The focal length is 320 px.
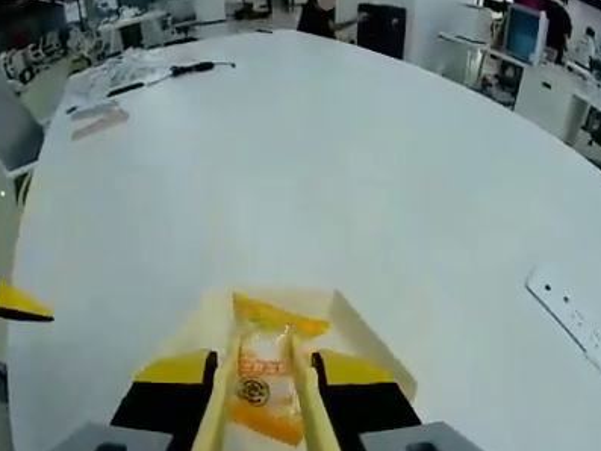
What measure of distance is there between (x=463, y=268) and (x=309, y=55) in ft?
3.19

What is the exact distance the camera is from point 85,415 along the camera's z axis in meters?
0.20

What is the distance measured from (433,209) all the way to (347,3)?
305.8 cm

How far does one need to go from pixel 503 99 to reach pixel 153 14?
506.9 centimetres

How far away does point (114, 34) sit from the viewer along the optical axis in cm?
379.5

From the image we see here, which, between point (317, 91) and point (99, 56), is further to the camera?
point (99, 56)

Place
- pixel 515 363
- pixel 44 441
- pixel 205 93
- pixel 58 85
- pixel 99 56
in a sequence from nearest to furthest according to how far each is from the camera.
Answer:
1. pixel 44 441
2. pixel 515 363
3. pixel 205 93
4. pixel 58 85
5. pixel 99 56

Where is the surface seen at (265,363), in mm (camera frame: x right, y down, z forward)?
(-13, 54, 115)

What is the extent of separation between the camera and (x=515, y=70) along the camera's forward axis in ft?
8.83

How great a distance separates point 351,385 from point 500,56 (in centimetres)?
244.2

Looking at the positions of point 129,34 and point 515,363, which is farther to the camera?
point 129,34

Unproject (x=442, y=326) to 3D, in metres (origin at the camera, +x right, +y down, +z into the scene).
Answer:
(0.145, 0.101, 0.289)

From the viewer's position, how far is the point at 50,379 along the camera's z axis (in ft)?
0.71

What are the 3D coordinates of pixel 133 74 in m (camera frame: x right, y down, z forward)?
(-0.538, -0.497, 0.864)

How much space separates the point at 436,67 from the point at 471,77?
0.60 meters

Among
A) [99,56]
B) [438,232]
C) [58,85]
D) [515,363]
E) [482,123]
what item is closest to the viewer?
[515,363]

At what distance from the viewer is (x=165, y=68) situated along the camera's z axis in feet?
3.06

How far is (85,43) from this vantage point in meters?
4.15

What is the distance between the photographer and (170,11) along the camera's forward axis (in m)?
4.67

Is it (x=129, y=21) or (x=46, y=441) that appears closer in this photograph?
(x=46, y=441)

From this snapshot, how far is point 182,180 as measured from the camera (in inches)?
17.89

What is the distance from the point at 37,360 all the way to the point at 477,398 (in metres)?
0.44

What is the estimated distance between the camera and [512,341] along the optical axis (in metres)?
0.27
